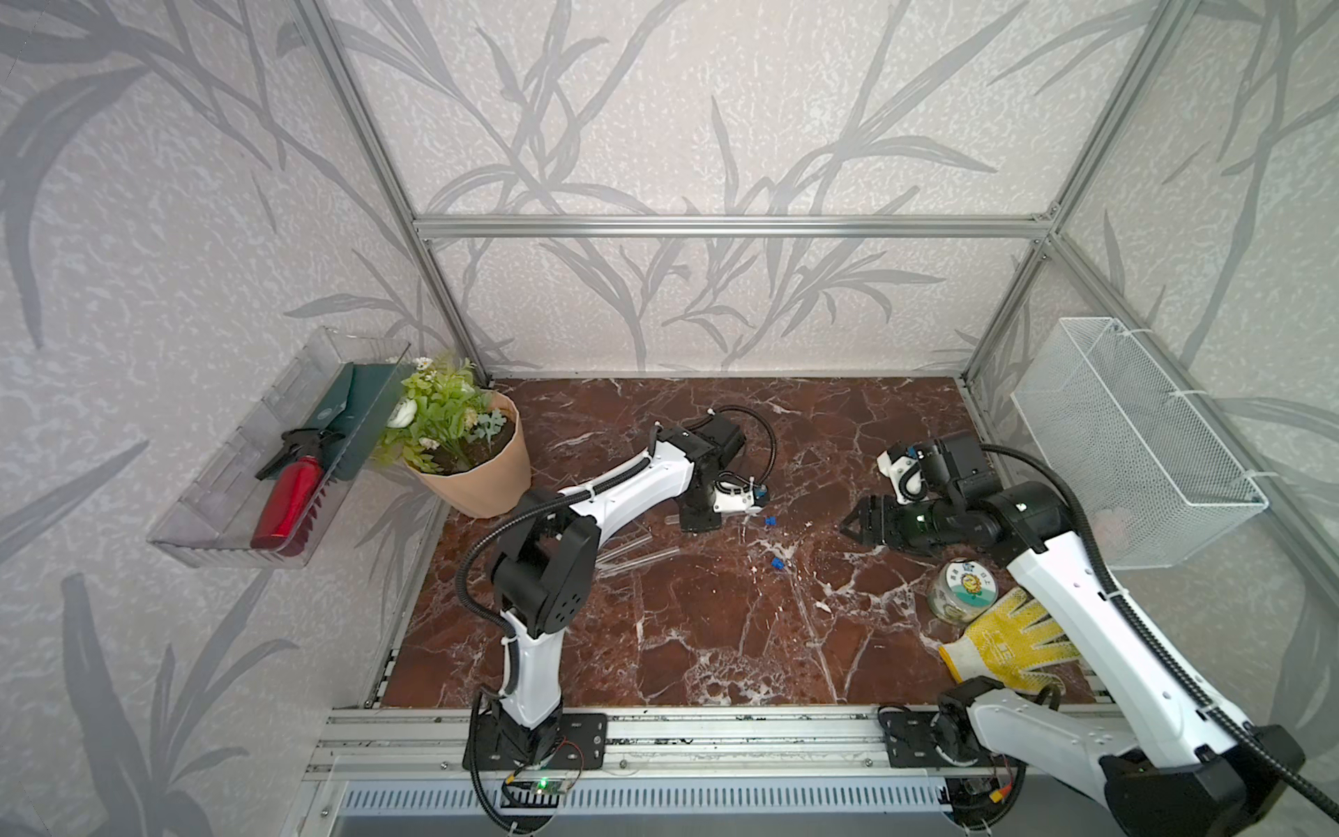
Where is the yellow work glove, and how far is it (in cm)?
(997, 645), 83.3 cm
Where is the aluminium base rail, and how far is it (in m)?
(837, 748), 0.748 m
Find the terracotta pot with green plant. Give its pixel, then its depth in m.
(467, 446), 0.954 m
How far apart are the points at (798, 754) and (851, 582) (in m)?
0.286
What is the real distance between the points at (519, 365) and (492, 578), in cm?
81.3
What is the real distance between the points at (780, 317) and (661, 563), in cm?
59.3
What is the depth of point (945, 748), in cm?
71.4
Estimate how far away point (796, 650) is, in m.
0.838
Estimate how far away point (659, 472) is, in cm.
61.1
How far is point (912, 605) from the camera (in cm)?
88.4
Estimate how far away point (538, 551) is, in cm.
54.0
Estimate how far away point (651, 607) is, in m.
0.884
